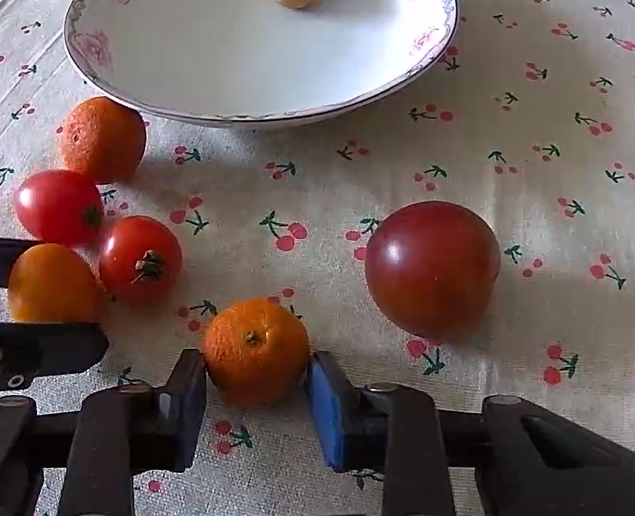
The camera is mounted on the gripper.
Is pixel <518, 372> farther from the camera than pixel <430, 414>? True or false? True
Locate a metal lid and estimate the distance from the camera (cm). Not in this picture
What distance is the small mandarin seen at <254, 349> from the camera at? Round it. ~14 cm
